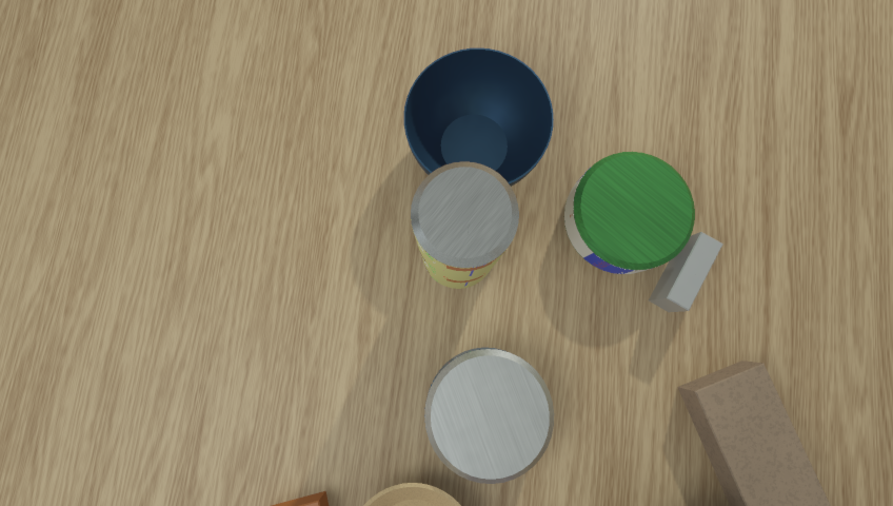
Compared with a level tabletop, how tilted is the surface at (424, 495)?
51°
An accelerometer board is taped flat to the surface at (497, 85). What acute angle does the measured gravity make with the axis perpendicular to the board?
62°
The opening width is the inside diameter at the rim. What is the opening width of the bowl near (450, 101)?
9.8 cm
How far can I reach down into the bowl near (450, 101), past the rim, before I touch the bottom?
5.2 cm
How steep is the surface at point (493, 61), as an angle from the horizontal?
83°
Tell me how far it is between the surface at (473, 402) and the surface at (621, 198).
17.1 cm
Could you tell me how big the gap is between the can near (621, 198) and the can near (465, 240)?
5.6 cm
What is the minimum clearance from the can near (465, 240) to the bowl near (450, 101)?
0.9 cm
